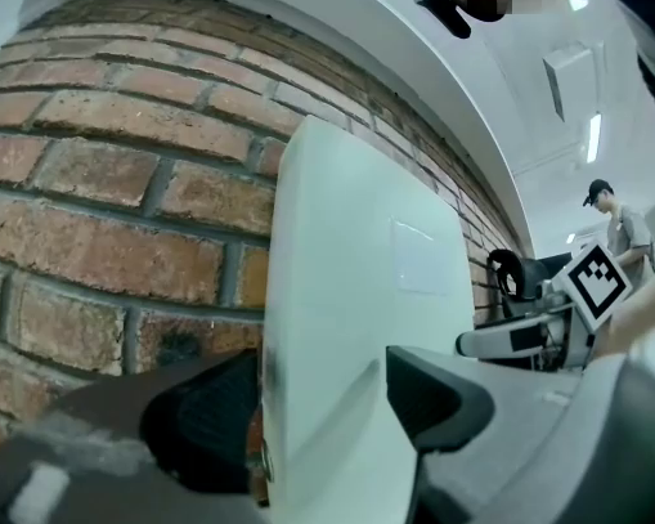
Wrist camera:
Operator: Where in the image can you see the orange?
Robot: no orange visible
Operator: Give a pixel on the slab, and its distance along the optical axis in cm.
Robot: (x=341, y=303), 9.6 centimetres
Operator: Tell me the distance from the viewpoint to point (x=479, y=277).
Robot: 43.3 centimetres
